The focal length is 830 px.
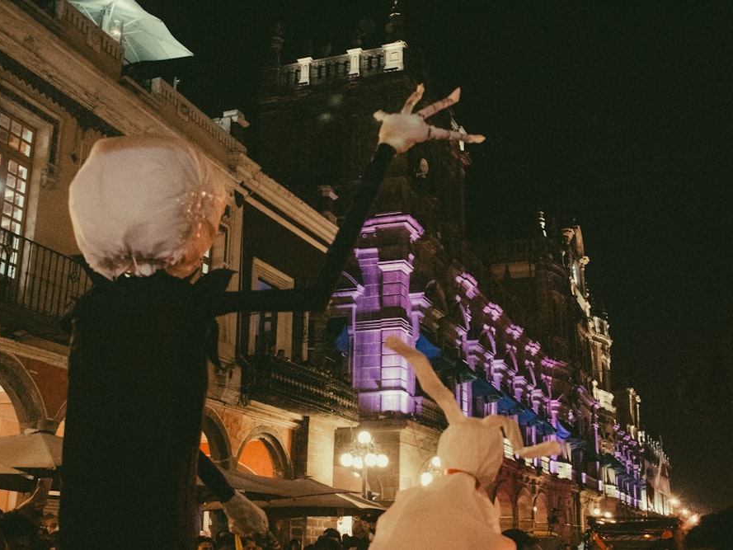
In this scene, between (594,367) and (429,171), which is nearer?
(429,171)

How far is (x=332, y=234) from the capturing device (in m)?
21.7

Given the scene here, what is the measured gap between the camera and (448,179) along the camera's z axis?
30461 millimetres

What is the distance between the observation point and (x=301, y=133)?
27.0 m

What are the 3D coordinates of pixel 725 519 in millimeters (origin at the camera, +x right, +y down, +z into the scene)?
(1159, 791, 2692)

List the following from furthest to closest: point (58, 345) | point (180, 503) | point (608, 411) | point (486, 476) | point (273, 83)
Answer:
point (608, 411)
point (273, 83)
point (58, 345)
point (486, 476)
point (180, 503)

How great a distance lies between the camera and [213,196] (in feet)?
8.91

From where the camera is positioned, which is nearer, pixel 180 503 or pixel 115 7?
pixel 180 503

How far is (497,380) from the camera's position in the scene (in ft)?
113

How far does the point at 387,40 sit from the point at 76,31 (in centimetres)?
1503

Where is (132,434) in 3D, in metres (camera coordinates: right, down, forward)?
(-0.69, 0.47, 2.45)

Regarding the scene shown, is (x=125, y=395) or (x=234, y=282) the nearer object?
(x=125, y=395)

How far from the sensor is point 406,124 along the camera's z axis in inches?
103

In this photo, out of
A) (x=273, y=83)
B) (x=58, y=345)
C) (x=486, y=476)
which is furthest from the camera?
(x=273, y=83)

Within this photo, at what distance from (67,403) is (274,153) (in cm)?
2350

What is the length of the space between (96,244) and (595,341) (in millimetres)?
65604

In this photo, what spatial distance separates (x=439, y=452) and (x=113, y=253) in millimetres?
1628

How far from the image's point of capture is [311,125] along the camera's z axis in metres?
26.8

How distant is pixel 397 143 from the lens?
260cm

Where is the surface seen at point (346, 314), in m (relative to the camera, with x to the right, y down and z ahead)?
(-0.58, 1.16, 24.31)

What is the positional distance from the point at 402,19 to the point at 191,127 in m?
12.8

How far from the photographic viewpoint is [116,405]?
2487mm

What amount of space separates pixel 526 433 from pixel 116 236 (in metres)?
38.8
